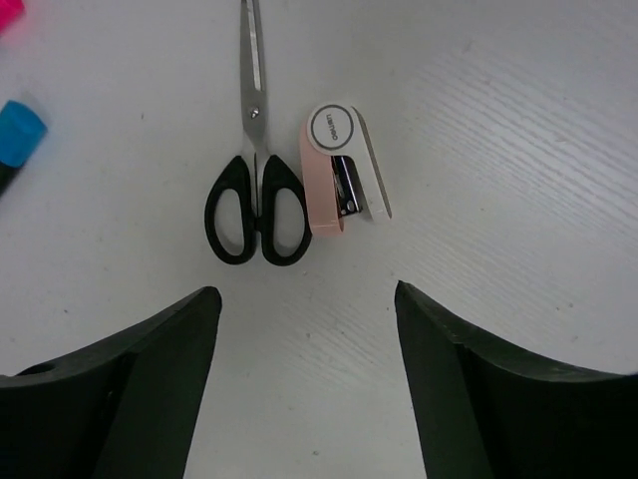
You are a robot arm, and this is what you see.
- Forward gap along the approach axis between gripper tips and the blue-black marker?
a: 4.8 inches b: 3.0 inches c: 1.8 inches d: 1.1 inches
- a
- The scissors: still ahead of the fingertips after they advance 5 inches in the direction they face?
a: Yes b: No
- b
